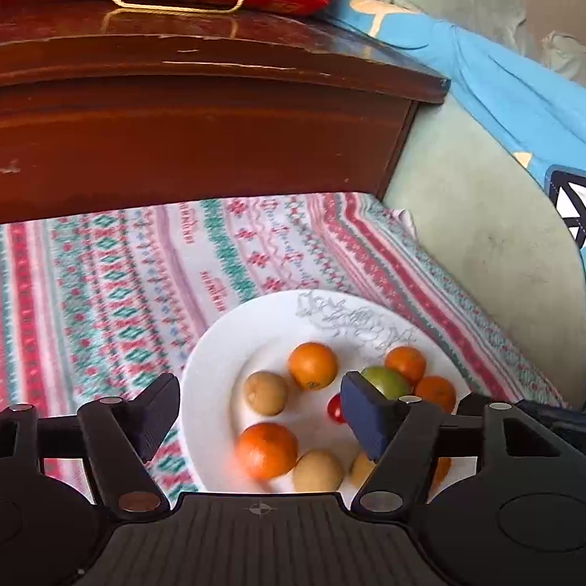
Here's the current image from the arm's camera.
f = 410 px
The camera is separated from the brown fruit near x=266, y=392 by 22.8cm.
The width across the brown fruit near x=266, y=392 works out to 2.7cm.
